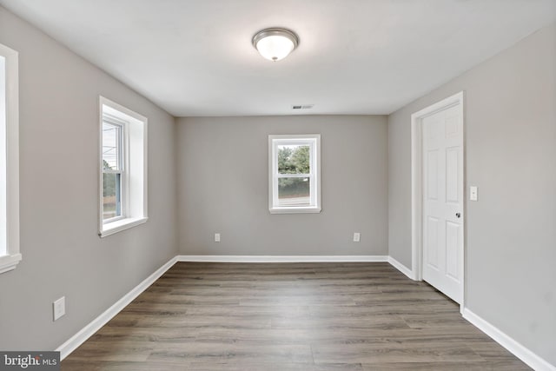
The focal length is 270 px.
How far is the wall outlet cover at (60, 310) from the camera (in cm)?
192.9
